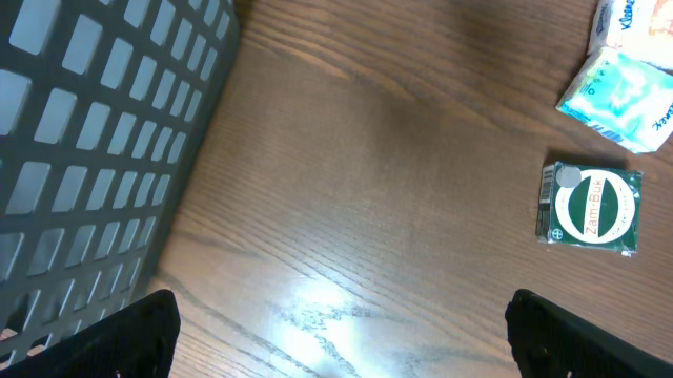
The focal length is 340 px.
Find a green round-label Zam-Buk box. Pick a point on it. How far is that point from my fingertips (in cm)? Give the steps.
Where the fingertips would meet: pixel (335, 310), depth: about 9.5 cm
Green round-label Zam-Buk box: pixel (590, 194), depth: about 25.7 cm
Ahead = object depth - fingertip depth = 25.7 - 9.5 = 16.2 cm
Right of the fingertips: about 19.2 cm
Down from the fingertips: about -3.0 cm
Straight-line distance = sqrt(ahead^2 + right^2 + down^2) = sqrt(16.2^2 + 19.2^2 + (-3.0)^2) = 25.3 cm
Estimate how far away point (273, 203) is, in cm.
31.3
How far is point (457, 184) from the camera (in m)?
0.29
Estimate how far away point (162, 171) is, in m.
0.26
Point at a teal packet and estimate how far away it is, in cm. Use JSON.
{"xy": [617, 98], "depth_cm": 25.5}
